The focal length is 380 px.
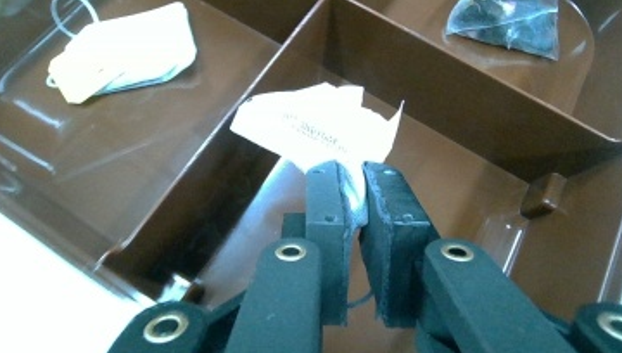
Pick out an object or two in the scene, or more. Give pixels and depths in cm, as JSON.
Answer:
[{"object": "brown tray", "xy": [488, 121], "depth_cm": 15.4}]

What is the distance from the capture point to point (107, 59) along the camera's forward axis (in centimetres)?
17.2

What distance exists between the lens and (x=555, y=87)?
0.631 feet

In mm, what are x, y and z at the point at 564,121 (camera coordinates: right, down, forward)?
(91, -20, 133)

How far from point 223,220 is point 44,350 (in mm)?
82

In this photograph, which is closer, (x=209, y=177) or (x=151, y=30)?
(x=209, y=177)

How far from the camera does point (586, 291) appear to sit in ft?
0.37

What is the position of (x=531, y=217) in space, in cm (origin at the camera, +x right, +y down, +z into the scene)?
(9.8, 1.8, 16.4)

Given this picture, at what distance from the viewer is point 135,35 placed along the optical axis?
177mm

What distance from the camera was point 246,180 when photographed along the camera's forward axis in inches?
6.52

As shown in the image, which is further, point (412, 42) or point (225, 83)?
point (225, 83)

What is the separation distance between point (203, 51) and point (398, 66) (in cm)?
9.6

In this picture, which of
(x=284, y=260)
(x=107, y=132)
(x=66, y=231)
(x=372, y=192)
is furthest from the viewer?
(x=107, y=132)

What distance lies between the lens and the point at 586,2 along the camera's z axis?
202mm

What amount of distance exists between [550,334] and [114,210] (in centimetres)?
15.9

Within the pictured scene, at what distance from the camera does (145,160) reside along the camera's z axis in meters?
0.17

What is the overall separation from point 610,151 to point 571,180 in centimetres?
2.3

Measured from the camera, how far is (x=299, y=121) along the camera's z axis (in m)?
0.10
